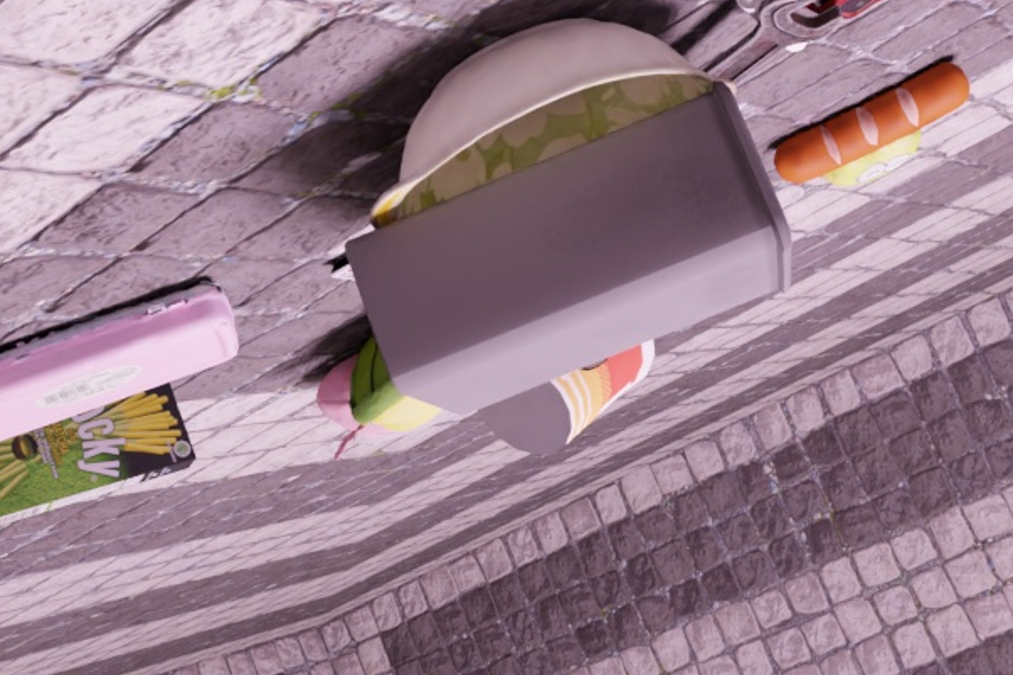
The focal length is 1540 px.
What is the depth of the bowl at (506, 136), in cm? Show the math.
Opposite edges: (368, 224), (711, 83)
Physical size ~ 20.6 cm
Size in pixels = sqrt((711 - 368)**2 + (224 - 83)**2) = 371 px
Depth = focal length * physical size / size in pixels = 1540 * 20.6 / 371 = 85.5 cm
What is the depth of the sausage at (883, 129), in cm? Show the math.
Opposite edges: (775, 171), (966, 75)
Physical size ~ 17.0 cm
Size in pixels = sqrt((966 - 775)**2 + (171 - 75)**2) = 214 px
Depth = focal length * physical size / size in pixels = 1540 * 17.0 / 214 = 122.3 cm
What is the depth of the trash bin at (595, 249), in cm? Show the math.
Opposite edges: (379, 345), (767, 173)
Physical size ~ 24.4 cm
Size in pixels = sqrt((767 - 379)**2 + (345 - 173)**2) = 424 px
Depth = focal length * physical size / size in pixels = 1540 * 24.4 / 424 = 88.6 cm
